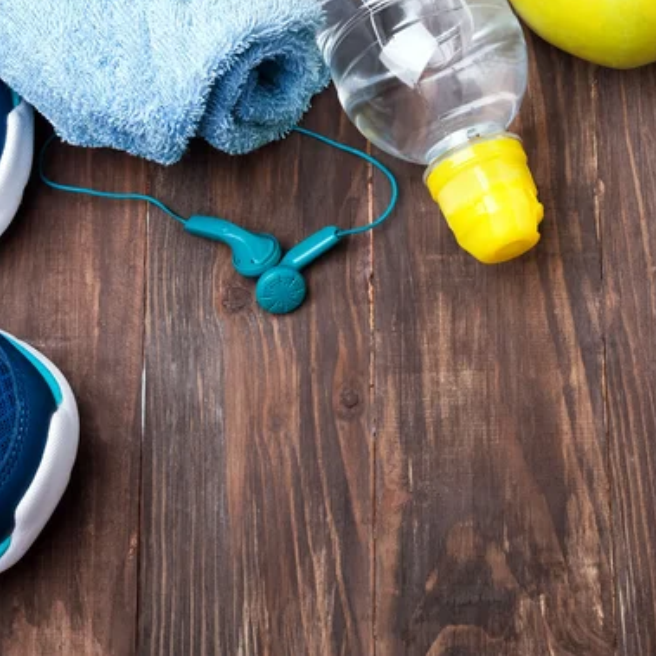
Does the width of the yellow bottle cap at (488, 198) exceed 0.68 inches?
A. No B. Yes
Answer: B
